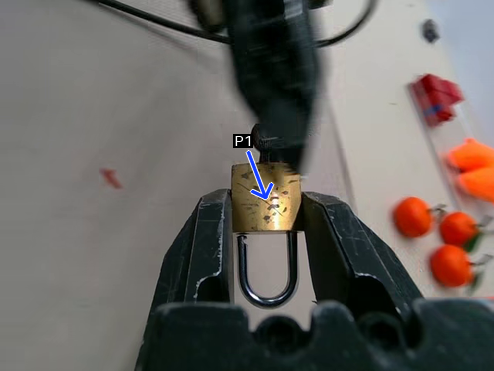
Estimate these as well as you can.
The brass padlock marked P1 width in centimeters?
2 centimeters.
